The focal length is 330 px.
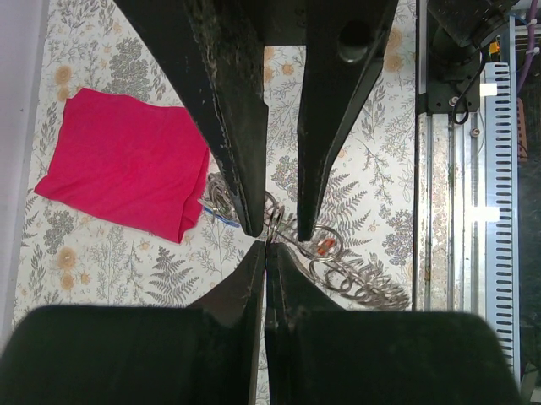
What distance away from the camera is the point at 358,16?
2.71 inches

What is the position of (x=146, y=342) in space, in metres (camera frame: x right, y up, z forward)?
(-0.012, -0.013, 0.031)

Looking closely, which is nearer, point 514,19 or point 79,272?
point 514,19

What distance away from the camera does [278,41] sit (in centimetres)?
13.1

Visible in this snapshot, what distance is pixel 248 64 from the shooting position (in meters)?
0.110

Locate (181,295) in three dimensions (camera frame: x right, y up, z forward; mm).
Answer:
(-150, -146, 541)

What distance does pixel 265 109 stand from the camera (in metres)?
0.135

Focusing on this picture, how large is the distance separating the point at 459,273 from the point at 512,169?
0.539 feet

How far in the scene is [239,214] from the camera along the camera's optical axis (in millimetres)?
125

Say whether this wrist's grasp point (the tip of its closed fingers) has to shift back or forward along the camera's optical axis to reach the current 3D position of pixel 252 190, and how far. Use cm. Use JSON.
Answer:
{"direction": "back", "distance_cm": 2.7}

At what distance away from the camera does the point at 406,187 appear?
482mm

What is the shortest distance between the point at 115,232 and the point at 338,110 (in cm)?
57.8

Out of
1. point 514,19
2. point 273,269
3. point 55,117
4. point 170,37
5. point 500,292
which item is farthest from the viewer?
point 55,117

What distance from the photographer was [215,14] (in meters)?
0.082

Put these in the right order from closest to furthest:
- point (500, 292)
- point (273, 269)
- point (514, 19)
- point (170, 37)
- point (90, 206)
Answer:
point (170, 37), point (273, 269), point (500, 292), point (514, 19), point (90, 206)

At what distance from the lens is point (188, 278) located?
54.1 centimetres

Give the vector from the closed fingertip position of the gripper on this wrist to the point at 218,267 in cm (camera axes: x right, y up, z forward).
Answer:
(-8.4, -7.8, 38.2)

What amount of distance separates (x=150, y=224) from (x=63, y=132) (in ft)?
0.836

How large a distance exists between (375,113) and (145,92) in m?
0.405

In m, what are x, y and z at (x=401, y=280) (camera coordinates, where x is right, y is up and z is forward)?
(0.185, -0.106, 0.471)

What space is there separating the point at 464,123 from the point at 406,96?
92 millimetres

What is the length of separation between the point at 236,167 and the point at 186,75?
3.3cm

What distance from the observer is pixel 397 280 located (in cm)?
47.2

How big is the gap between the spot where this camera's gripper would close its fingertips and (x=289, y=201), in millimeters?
371

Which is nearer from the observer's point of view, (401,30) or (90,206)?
(401,30)

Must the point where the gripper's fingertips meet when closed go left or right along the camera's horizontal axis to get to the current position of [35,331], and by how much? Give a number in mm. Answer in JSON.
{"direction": "left", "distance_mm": 19}
